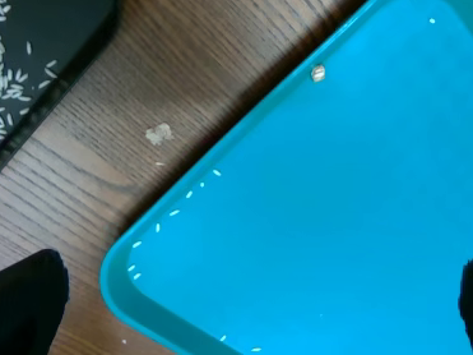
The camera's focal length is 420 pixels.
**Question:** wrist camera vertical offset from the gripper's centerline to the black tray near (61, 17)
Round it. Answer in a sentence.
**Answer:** The up/down offset of the black tray near (61, 17) from the tool axis, in the gripper's frame, is 3 cm up.

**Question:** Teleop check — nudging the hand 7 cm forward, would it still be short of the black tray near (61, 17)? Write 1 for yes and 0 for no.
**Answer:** 1

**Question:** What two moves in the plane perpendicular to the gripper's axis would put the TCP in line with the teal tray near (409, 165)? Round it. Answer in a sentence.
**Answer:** The in-plane displacement from the gripper axis to the teal tray near (409, 165) amounts to 10 cm to the right and 7 cm down.

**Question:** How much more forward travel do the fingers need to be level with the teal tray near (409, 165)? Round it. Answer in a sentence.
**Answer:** Only counting the approach direction, the teal tray near (409, 165) is forward of the fingertip plane by 17 cm.

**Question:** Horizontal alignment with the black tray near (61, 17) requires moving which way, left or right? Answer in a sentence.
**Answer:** Horizontally, the black tray near (61, 17) is offset from the gripper to the left.

